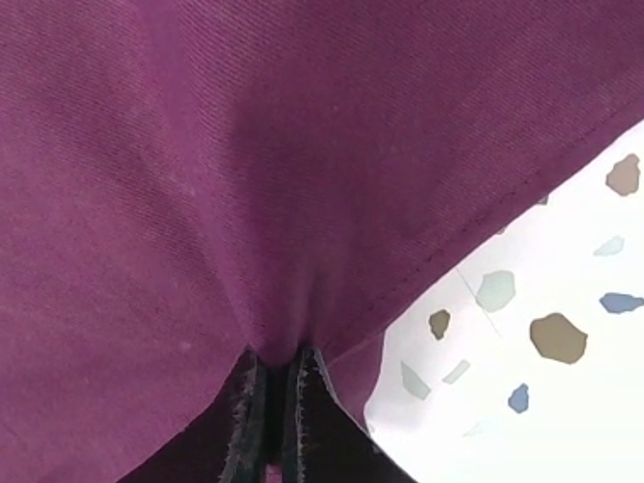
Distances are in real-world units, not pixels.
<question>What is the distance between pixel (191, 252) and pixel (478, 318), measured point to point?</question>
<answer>8.6 cm.</answer>
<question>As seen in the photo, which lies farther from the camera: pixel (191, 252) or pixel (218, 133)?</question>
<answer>Pixel (191, 252).</answer>
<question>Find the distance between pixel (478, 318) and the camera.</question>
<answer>19.6 cm.</answer>
